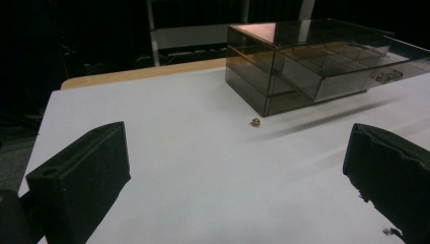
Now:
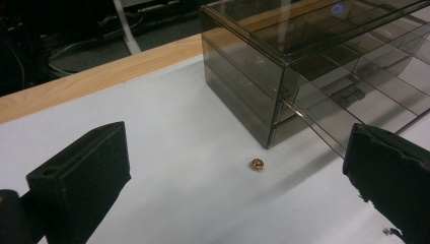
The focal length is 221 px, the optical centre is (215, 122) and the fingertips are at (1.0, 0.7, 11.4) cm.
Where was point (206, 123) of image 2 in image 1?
[222, 101]
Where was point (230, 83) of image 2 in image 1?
[242, 74]
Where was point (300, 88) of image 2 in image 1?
[286, 64]
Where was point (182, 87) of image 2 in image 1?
[207, 82]
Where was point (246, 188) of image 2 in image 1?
[246, 134]
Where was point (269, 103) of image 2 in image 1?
[266, 77]
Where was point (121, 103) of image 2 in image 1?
[163, 85]
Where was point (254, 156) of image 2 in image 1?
[253, 118]
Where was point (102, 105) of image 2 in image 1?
[150, 85]
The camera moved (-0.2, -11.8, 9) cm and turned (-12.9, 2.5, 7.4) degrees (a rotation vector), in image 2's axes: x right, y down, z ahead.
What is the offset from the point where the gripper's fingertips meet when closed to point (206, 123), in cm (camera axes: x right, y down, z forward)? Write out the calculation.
Match in image 1: (222, 101)
Lens distortion: small
Corrected for the turn = (222, 101) rotated by (12.9, -2.5, -7.4) degrees = (206, 49)
Disparity in y = 49 - 123 = -74 px
Pixels from centre = 49 - 122 = -73 px
Depth = (focal length * move down - pixels from centre * move ahead) / disparity = (221 * (-11.8) - (-73) * 9) / (-74) = (-2607.8 - (-657)) / (-74) = -1950.8 / (-74) = 26.4 cm
Right of the camera = (x - centre x) * depth / focal length = (206 - 215) * 26.4 / 221 = -1.1 cm
Down from the camera = (y - centre y) * depth / focal length = (123 - 122) * 26.4 / 221 = 0.1 cm
Offset = (right, down, depth) - fingertips = (-1.1, 0.1, 26.4) - (1.0, 0.7, 11.4) = (-2.1, -0.6, 15.0) cm
Between the fingers? no
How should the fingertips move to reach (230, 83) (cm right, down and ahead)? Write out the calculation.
Match in image 1: (242, 74)
Lens distortion: small
Corrected for the turn = (242, 74) rotated by (12.9, -2.5, -7.4) degrees = (224, 16)
Disparity in y = 16 - 83 = -67 px
Pixels from centre = 16 - 122 = -106 px
Depth = (focal length * move down - pixels from centre * move ahead) / disparity = (221 * (-11.8) - (-106) * 9) / (-67) = (-2607.8 - (-954)) / (-67) = -1653.8 / (-67) = 24.7 cm
Right of the camera = (x - centre x) * depth / focal length = (230 - 215) * 24.7 / 221 = 1.7 cm
Down from the camera = (y - centre y) * depth / focal length = (83 - 122) * 24.7 / 221 = -4.4 cm
Offset = (right, down, depth) - fingertips = (1.7, -4.4, 24.7) - (1.0, 0.7, 11.4) = (0.7, -5.1, 13.3) cm
Between the fingers? no
